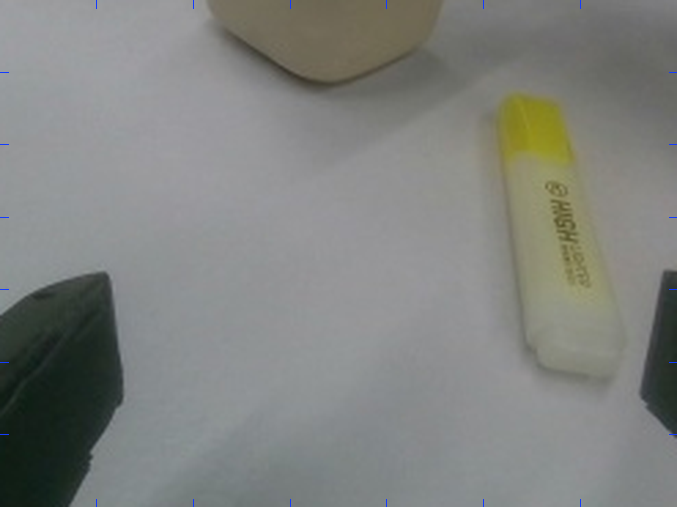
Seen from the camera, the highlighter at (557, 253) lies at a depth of 16.9 cm.
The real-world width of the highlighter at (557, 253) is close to 2.4 cm.
